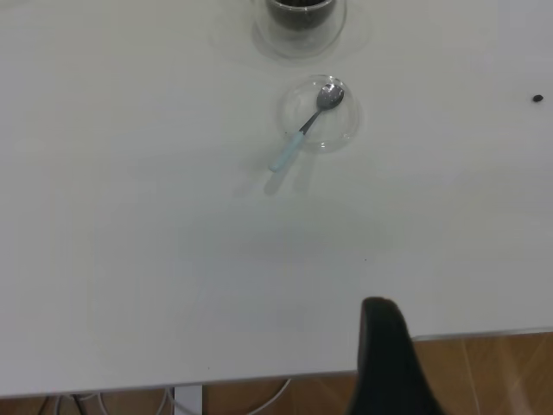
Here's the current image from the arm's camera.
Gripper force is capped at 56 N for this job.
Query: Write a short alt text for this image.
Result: A spoon with a light blue handle lies across a small clear dish on a white table.
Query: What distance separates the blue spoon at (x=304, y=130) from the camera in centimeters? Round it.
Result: around 55 cm
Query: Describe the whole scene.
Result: A white tabletop fills most of the view, with a spoon on a clear dish, a clear container with dark contents partly cut off at the top, and a small dark speck on the right. Below the table's edge there is a brown floor with some cables on it. A dark shape, likely part of the gripper, reaches in from the bottom.
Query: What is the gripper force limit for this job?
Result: The gripper force limit is 56 N.
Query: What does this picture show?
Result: It shows a white table seen from above, with a spoon resting on a small clear dish and a clear container holding something dark near the top edge.
